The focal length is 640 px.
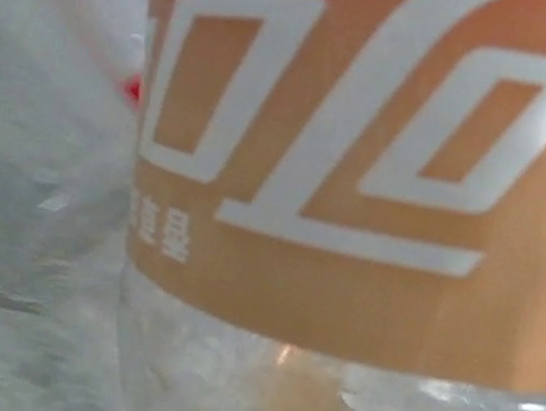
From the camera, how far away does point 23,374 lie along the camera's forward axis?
8.35 inches

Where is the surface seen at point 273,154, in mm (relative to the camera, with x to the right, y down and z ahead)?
(0, -4, 58)

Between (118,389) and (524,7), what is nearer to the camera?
(524,7)

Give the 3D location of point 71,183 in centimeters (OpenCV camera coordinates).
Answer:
(-7.3, -0.8, 24.7)

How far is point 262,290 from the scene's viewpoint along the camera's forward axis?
0.194 feet

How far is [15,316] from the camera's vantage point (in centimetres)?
21.9

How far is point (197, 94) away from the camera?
0.208 feet

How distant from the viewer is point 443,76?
5.1cm

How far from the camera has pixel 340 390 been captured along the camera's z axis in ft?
0.183

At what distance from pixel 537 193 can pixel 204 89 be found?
0.106 feet

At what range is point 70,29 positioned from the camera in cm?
26.8

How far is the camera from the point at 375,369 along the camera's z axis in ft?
0.182

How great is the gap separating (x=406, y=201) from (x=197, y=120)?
0.074ft

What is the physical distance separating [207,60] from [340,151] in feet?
0.055

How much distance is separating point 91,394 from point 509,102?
19.9 cm

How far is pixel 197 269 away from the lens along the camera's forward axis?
0.210 ft

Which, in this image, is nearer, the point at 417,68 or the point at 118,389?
the point at 417,68

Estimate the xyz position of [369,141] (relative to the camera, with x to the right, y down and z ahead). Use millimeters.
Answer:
(8, -5, 53)

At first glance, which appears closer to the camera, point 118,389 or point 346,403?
point 346,403
